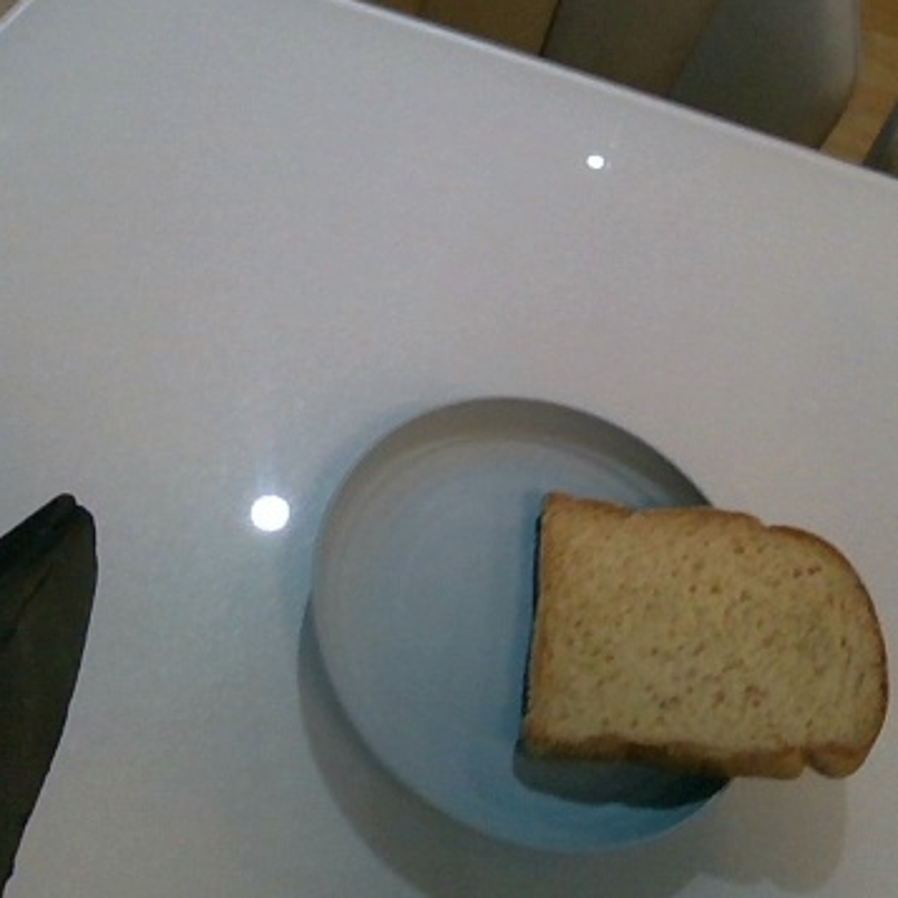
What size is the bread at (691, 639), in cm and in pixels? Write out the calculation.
Physical size ~ 13.5 cm
Opposite edges: (535, 625), (883, 658)
Size in the image = sqrt((883 - 535)**2 + (658 - 625)**2) = 350 px
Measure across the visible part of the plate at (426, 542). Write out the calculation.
Physical size ~ 19.0 cm
Opposite edges: (498, 398), (526, 847)
Size in the image = sqrt((526 - 498)**2 + (847 - 398)**2) = 450 px
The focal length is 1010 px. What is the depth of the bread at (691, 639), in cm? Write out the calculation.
Distance = focal length * physical size / size in the image = 1010 * 13.5 / 350 = 39.0 cm
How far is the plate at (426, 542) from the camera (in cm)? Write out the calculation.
Distance = focal length * physical size / size in the image = 1010 * 19.0 / 450 = 42.6 cm
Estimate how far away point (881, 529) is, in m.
0.50
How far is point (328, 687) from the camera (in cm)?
39.8
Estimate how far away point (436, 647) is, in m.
0.41
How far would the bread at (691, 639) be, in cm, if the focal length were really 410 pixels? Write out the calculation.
Distance = focal length * physical size / size in the image = 410 * 13.5 / 350 = 15.8 cm
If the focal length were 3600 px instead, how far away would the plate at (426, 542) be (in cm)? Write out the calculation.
Distance = focal length * physical size / size in the image = 3600 * 19.0 / 450 = 152.0 cm
